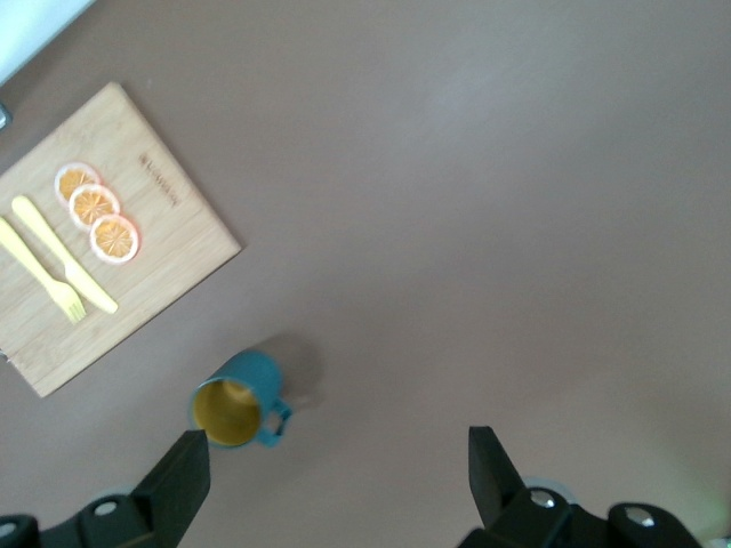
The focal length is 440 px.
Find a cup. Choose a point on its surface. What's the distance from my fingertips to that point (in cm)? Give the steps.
Where the fingertips would meet: pixel (339, 436), depth ≈ 16.4 cm
Cup: pixel (232, 405), depth ≈ 54.1 cm
Ahead = object depth − fingertip depth = 54.1 − 16.4 = 37.7 cm
Right of the fingertips ≈ -15.6 cm
Down from the fingertips ≈ 10.0 cm
Straight-line distance = √(ahead² + right² + down²) = √(37.7² + (-15.6)² + 10.0²) = 42.0 cm
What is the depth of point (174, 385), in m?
0.563
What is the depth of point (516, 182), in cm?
49.9
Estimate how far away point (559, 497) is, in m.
0.104
